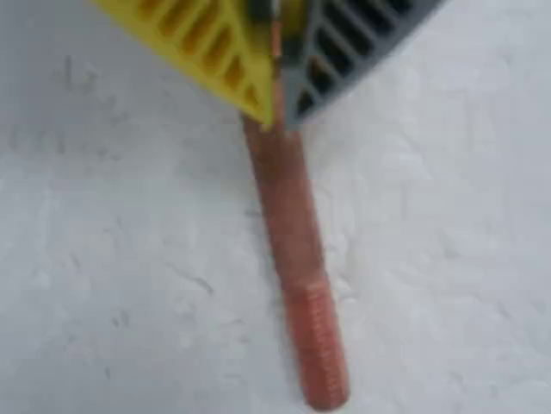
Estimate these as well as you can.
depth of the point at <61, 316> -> 14.8 centimetres
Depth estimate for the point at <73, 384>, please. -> 15.0 centimetres
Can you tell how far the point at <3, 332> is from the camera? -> 14.8 centimetres
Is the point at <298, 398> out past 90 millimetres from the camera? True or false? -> true
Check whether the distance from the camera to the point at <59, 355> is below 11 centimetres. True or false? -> false
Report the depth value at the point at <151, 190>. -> 13.9 centimetres
